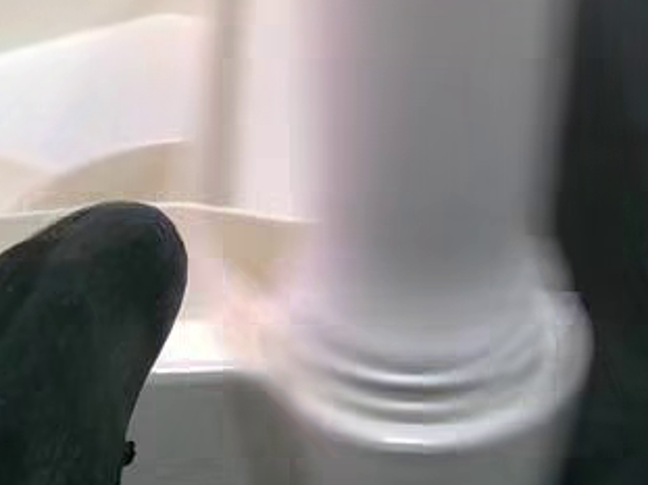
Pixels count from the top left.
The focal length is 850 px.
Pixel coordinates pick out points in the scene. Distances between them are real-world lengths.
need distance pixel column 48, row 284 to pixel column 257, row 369 7 cm
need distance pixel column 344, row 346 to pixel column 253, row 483 4 cm
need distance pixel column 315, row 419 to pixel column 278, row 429 1 cm
